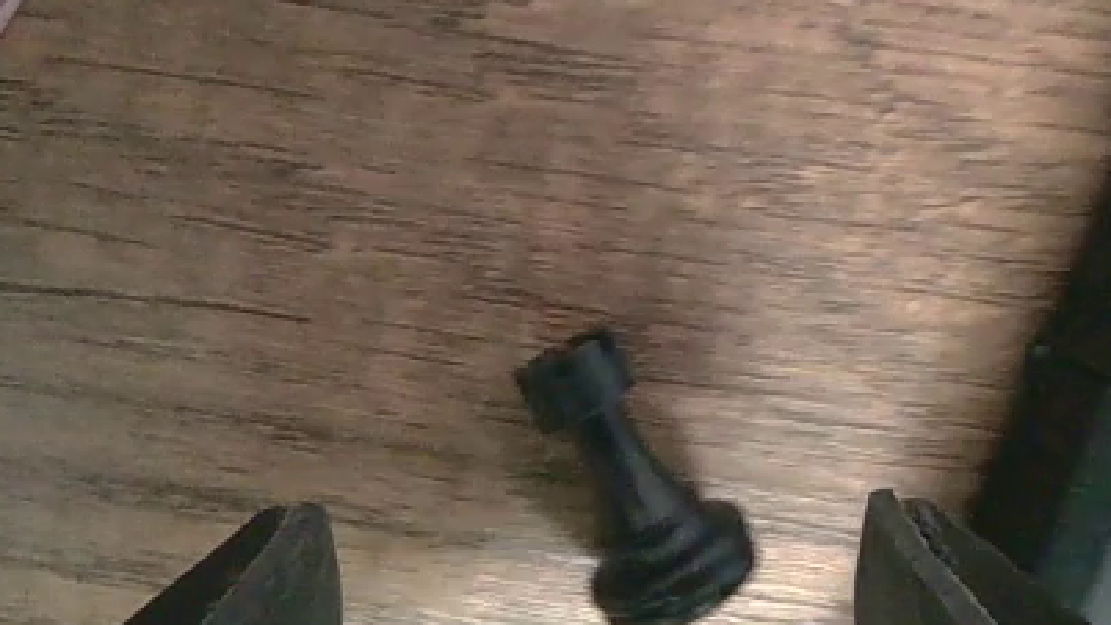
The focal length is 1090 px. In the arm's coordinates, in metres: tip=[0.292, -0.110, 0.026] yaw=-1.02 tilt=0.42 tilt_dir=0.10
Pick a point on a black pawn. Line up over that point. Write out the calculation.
Black pawn: pixel (678, 557)
Where the gripper would land: (565, 489)
Gap right in the picture ≈ 0.012 m
Gap up in the picture ≈ -0.006 m
Picture right, in the arm's axes = (cos(yaw), sin(yaw)) = (cos(-1.02), sin(-1.02)) = (0.523, -0.852)
Picture up, in the arm's axes = (-sin(yaw), cos(yaw)) = (0.852, 0.523)
Move = gap right × picture right + gap up × picture up = 0.012 × (0.523, -0.852) + (-0.006) × (0.852, 0.523) = (0.001, -0.013) m
Target = tip + move = (0.292, -0.110) + (0.001, -0.013) = (0.293, -0.123) m
Distance to move = √(0.001² + (-0.013)²) = 0.013 m
Lined up already (within 0.02 m)? 0.013 < 0.02, so yes
